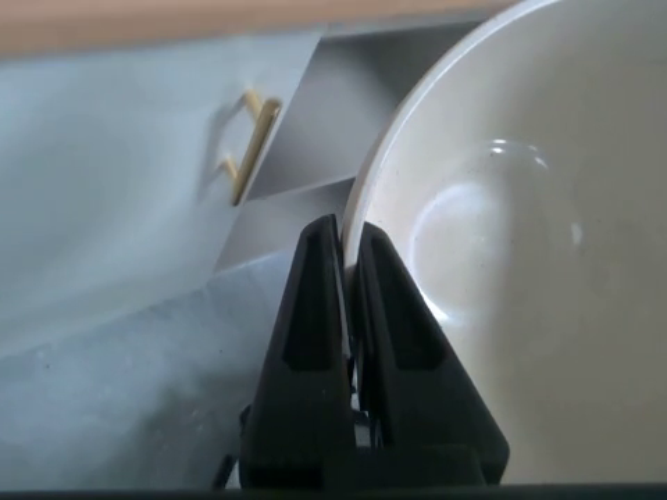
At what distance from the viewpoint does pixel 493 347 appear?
16.4 cm

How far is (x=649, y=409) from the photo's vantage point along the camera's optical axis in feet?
0.480

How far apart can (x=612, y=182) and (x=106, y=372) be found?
86.5cm

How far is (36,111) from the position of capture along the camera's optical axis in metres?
0.209

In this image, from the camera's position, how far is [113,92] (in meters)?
0.223

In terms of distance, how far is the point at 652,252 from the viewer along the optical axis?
15.4cm

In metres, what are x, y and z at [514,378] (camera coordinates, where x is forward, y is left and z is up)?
(0.160, -0.063, -0.045)

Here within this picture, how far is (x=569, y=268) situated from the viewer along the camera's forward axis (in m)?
0.164

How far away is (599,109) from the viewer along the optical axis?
146 mm

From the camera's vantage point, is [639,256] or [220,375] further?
[220,375]

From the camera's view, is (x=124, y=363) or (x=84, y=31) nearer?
(x=84, y=31)

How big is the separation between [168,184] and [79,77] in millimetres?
167

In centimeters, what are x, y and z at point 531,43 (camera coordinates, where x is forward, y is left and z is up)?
(12.4, -5.3, 5.5)

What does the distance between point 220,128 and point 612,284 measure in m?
0.257

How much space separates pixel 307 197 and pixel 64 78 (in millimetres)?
741

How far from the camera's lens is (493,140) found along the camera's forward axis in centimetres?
15.3

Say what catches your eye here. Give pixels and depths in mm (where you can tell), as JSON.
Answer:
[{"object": "bowl", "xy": [562, 238], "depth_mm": 163}, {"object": "thin brass handle", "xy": [249, 139]}]

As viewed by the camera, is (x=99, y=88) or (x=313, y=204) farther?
(x=313, y=204)
